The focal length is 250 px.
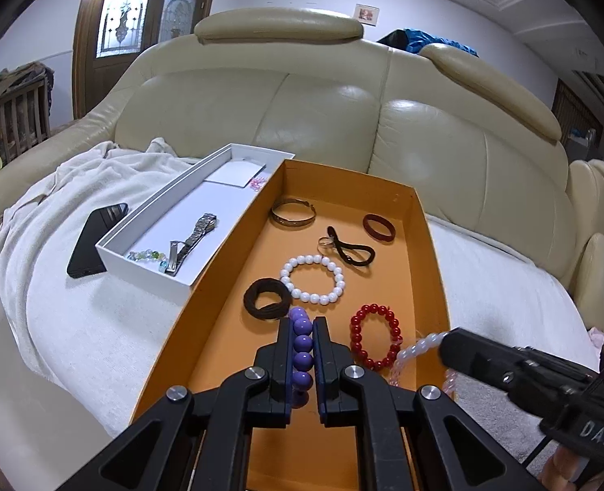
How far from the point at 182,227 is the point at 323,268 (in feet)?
0.607

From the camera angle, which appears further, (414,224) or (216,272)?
(414,224)

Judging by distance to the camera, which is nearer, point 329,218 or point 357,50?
point 329,218

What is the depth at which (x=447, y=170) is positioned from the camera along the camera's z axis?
0.432 metres

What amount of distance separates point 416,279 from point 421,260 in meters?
0.023

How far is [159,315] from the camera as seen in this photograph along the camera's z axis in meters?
0.205

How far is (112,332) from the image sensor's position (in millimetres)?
182

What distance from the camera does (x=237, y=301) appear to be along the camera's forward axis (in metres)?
0.231

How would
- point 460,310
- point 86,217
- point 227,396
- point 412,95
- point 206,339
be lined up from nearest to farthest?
1. point 227,396
2. point 206,339
3. point 460,310
4. point 86,217
5. point 412,95

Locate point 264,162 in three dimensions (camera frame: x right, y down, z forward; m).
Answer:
(-0.071, -0.160, 0.460)

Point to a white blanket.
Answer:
[75, 306]

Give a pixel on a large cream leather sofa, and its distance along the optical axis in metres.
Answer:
[339,116], 0.481 metres

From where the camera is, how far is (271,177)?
0.997 feet

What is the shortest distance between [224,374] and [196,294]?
7.0cm

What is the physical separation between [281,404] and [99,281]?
27.0cm

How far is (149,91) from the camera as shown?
0.523 m

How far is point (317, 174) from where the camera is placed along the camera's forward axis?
0.357m

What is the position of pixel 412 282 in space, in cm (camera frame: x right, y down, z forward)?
(13.1, 4.3, 27.4)

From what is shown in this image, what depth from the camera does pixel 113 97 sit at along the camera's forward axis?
22.79 inches
